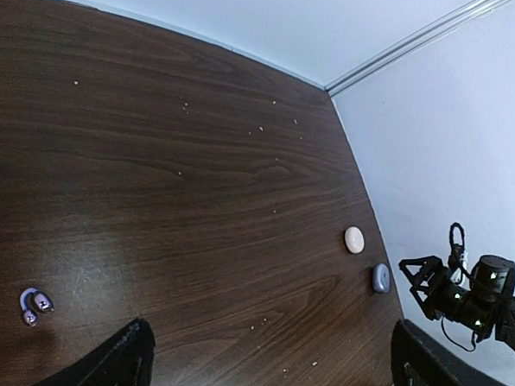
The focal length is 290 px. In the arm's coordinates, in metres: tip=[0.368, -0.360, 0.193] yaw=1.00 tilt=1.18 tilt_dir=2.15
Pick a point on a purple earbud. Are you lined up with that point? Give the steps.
Purple earbud: at (43, 303)
Where the gripper would land if it went straight down: (120, 335)
Gap right in the picture ~ -0.069 m
Gap up in the picture ~ 0.008 m
Picture right, in the arm's axes = (cos(yaw), sin(yaw)) = (cos(1.00), sin(1.00)) = (0.540, 0.841)
Picture up, in the arm's axes = (-sin(yaw), cos(yaw)) = (-0.841, 0.540)
Move = gap right * picture right + gap up * picture up = -0.069 * (0.540, 0.841) + 0.008 * (-0.841, 0.540) = (-0.044, -0.054) m
Goal = tip + move = (0.368, -0.360) + (-0.044, -0.054) = (0.324, -0.414) m
Length of the move = sqrt((-0.044)**2 + (-0.054)**2) = 0.070 m
Lined up (within 0.02 m)? 0.070 >= 0.02, so no
